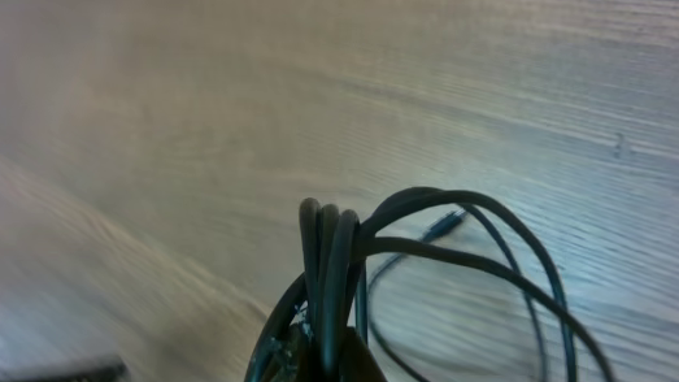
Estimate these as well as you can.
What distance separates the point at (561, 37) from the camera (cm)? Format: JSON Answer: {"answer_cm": 33.3}
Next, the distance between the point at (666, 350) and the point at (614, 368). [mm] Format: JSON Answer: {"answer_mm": 33}
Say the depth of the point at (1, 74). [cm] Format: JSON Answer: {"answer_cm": 54.5}
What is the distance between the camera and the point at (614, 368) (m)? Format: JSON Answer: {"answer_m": 0.272}
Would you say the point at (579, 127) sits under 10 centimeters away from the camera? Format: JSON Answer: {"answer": false}
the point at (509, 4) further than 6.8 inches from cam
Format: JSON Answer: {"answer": true}
